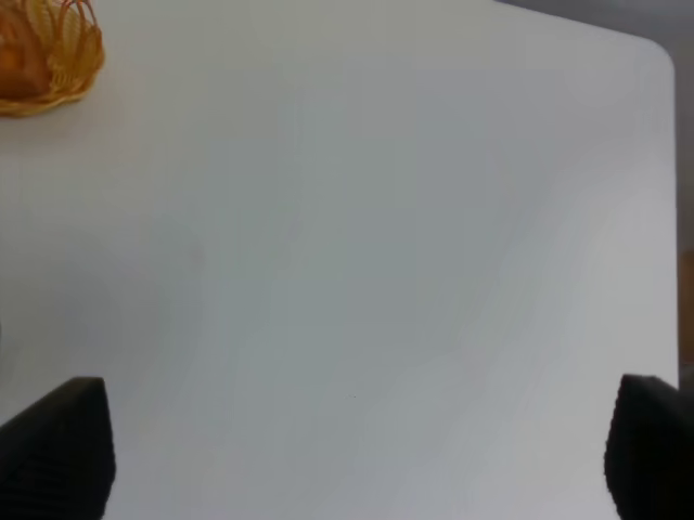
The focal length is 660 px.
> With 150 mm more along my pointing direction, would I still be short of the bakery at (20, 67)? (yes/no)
Yes
